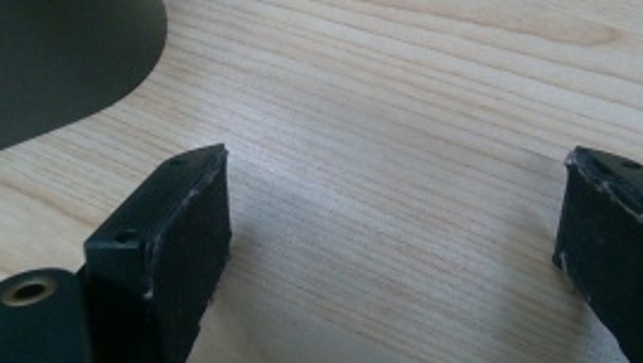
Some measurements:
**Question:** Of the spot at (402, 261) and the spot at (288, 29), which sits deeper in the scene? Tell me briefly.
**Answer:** It would be the spot at (288, 29).

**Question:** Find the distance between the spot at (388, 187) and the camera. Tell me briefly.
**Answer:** Depth: 11cm.

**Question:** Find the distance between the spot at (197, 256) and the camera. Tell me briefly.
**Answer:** 8cm, roughly.

